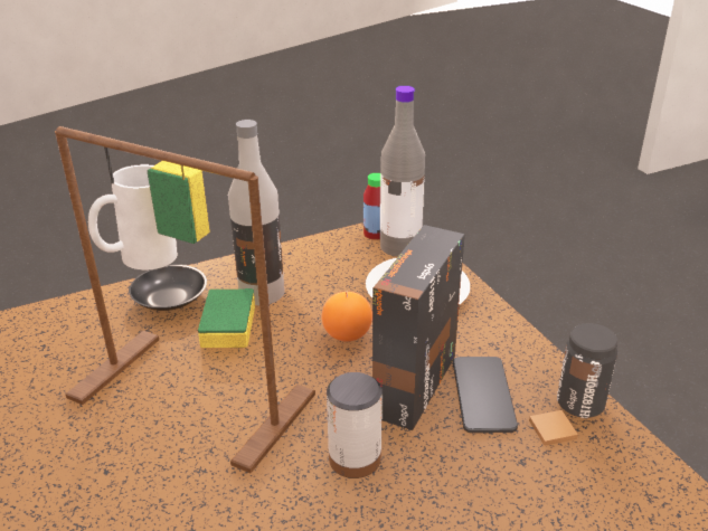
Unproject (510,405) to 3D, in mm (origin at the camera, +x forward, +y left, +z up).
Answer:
(1035, -215, -192)

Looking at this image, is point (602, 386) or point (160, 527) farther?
point (602, 386)

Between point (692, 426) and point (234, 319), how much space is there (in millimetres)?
1643

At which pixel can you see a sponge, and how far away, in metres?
(178, 201), 0.885 metres

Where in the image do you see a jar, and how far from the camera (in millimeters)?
(587, 370), 973 millimeters

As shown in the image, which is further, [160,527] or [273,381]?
[273,381]

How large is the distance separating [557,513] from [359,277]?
0.56 metres

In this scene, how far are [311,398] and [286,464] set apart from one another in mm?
119

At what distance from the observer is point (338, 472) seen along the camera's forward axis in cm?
94.1

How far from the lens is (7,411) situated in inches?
41.39

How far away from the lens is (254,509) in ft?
2.97

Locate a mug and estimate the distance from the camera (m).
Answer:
(133,221), 0.936 m

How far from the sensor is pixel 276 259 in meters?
1.23

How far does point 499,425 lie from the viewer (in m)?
1.00

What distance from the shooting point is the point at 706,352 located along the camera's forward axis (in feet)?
8.24

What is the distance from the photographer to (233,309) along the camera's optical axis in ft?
3.89

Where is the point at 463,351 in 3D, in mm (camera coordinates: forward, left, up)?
(1146, -166, -131)

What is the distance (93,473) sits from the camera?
0.96 m

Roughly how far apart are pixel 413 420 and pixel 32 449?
0.49m

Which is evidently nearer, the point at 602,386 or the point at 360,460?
the point at 360,460

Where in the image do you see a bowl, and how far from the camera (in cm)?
[168,287], 129.1 cm
